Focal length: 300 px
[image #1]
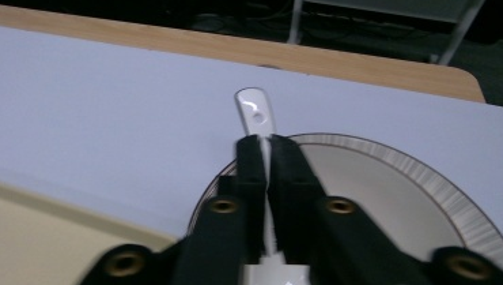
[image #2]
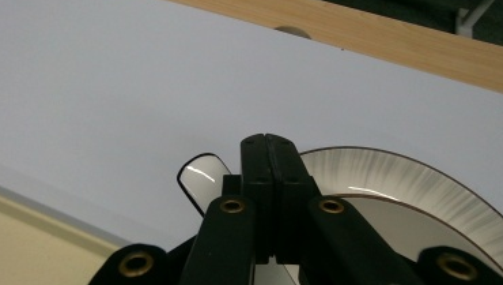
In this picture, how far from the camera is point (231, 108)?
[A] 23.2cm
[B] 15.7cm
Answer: A
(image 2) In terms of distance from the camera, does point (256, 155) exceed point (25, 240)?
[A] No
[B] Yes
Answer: A
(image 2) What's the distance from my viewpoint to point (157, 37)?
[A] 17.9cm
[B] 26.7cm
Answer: B
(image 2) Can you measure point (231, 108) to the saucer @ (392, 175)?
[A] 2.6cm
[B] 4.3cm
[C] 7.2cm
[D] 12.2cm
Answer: D
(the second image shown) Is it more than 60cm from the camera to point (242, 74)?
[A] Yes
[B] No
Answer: B
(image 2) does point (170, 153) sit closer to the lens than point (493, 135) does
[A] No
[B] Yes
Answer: B
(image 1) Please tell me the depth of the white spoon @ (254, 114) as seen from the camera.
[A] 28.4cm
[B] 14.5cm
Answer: B
